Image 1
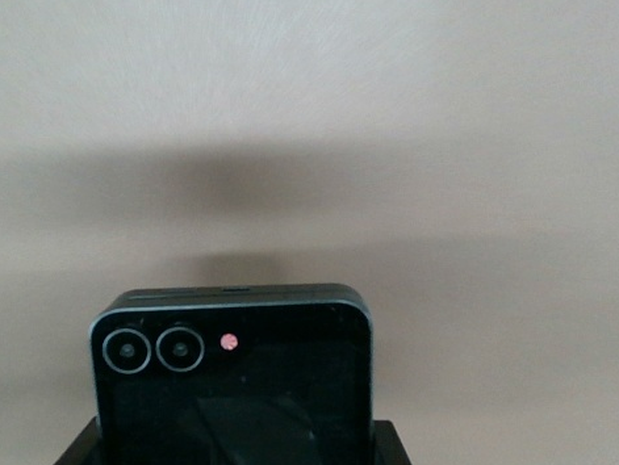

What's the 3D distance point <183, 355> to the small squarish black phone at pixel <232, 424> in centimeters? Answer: My estimate is 2.3 centimeters.
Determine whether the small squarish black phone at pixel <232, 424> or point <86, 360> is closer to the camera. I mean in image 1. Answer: The small squarish black phone at pixel <232, 424>, by the look of it.
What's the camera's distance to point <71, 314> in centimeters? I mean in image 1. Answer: Estimated at 20.8 centimeters.
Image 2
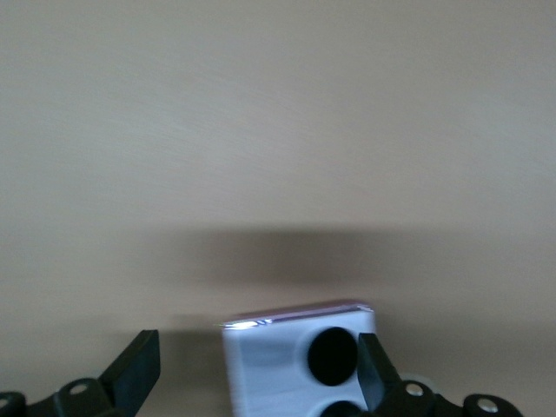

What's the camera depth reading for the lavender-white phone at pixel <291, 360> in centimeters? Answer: 16.6 centimeters from the camera.
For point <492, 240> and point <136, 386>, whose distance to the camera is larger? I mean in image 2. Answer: Farther: point <492, 240>
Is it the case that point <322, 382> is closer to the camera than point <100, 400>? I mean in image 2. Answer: No.
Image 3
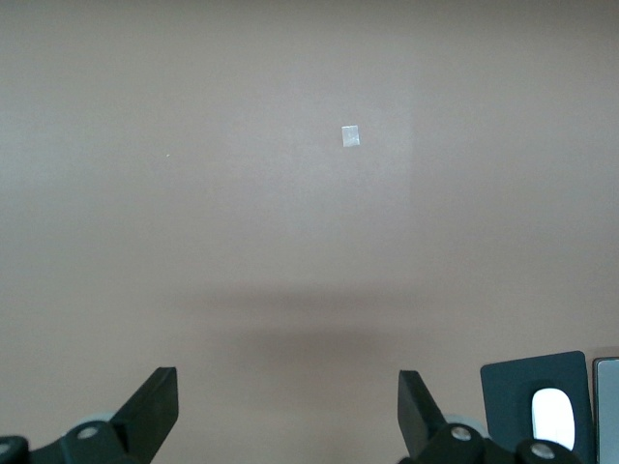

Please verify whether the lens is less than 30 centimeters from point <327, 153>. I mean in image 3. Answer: No.
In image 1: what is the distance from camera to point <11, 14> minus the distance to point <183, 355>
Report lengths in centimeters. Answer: It's 5.1 centimeters farther away.
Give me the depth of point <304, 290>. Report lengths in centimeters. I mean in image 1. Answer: I'd say 13.5 centimeters.
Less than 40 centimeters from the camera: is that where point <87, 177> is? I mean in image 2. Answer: Yes.
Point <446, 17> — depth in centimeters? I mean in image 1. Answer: About 19.7 centimeters from the camera.
